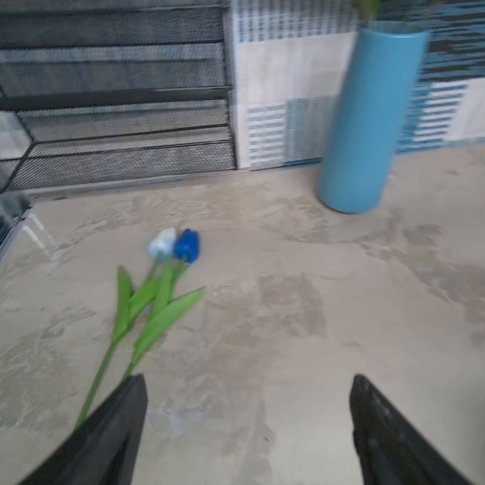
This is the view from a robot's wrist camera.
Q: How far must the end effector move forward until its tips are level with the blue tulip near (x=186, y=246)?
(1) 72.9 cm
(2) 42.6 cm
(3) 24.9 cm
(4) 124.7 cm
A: (3) 24.9 cm
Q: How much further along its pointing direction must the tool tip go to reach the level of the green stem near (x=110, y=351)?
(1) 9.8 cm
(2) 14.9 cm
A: (2) 14.9 cm
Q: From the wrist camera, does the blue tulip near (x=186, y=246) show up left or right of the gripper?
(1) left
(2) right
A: (1) left
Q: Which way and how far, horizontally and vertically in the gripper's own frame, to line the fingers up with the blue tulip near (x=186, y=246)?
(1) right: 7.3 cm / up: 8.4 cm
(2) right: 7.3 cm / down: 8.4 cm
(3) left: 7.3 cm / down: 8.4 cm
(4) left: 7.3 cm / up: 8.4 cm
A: (3) left: 7.3 cm / down: 8.4 cm
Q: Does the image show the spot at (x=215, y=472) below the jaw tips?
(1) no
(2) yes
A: (2) yes
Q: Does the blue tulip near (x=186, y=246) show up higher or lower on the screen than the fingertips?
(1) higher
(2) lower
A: (1) higher
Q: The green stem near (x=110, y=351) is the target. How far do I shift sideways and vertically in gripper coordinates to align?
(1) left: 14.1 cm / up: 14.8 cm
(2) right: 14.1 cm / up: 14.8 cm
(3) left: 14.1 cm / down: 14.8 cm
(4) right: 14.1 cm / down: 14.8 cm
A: (3) left: 14.1 cm / down: 14.8 cm
